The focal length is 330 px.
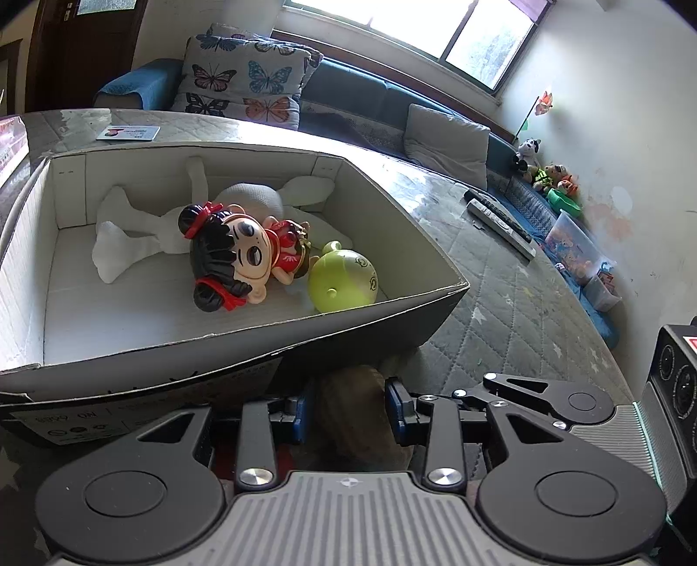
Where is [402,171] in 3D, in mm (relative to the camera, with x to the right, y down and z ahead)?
(92, -242, 547)

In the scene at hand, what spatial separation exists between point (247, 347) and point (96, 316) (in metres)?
0.13

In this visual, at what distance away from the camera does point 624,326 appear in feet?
4.69

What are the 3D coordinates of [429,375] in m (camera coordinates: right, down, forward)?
(0.061, 0.056, 0.246)

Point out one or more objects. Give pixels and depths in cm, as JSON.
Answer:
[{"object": "white plush", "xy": [119, 252], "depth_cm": 17.4}, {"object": "red dress", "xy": [288, 246], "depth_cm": 21.2}, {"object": "green round toy", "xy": [342, 281], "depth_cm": 20.6}, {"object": "box", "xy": [244, 348], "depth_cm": 11.7}, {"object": "card", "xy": [129, 133], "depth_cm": 31.2}]

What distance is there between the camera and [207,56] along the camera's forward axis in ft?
3.37

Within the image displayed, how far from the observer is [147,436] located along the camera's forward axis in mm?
69

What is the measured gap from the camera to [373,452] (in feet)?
0.48

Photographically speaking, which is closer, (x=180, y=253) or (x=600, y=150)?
(x=180, y=253)

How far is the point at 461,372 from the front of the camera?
263 mm

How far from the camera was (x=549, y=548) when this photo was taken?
0.03 metres

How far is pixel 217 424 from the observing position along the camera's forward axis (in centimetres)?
9.3

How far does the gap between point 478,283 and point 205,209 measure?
31.8cm

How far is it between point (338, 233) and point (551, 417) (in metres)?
0.24

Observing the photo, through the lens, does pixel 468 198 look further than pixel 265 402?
Yes

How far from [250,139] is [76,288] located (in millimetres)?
342

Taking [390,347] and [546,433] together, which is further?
[390,347]

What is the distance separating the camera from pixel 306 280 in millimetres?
250
